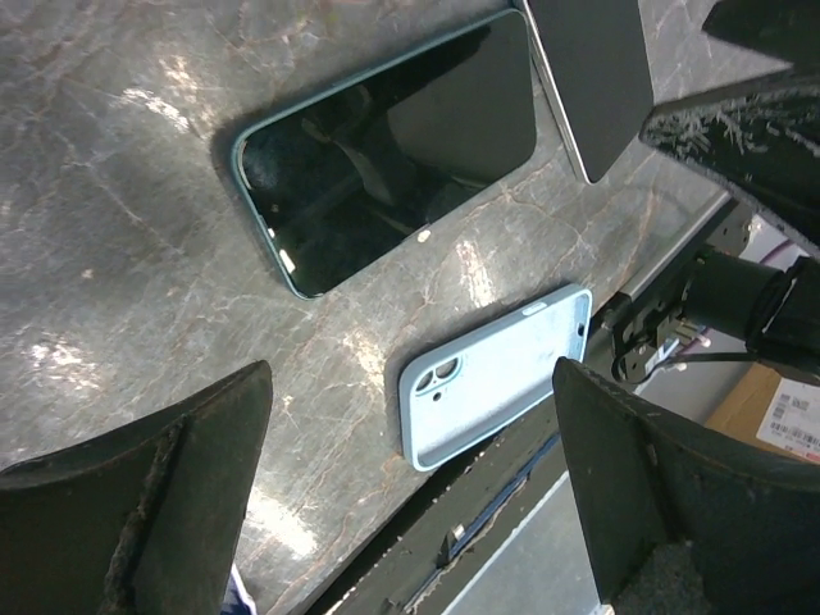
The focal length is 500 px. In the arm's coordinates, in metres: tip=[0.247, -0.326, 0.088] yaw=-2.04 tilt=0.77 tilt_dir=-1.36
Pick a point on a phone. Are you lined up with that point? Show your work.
Phone: at (340, 176)
Going straight down, the gripper lands at: (308, 301)
Error right in the picture ≈ 0.018 m
Error up in the picture ≈ 0.046 m
Picture right, in the arm's axes = (cos(yaw), sin(yaw)) = (cos(-2.04), sin(-2.04)) = (-0.452, -0.892)
Picture up, in the arm's axes = (-sin(yaw), cos(yaw)) = (0.892, -0.452)
Move = error right × picture right + error up × picture up = 0.018 × (-0.452, -0.892) + 0.046 × (0.892, -0.452) = (0.033, -0.037) m
Target = tip + move = (0.247, -0.326) + (0.033, -0.037) = (0.280, -0.363) m
Distance to move = √(0.033² + (-0.037)²) = 0.050 m
Lined up (within 0.02 m)? 0.050 ≥ 0.02, so no
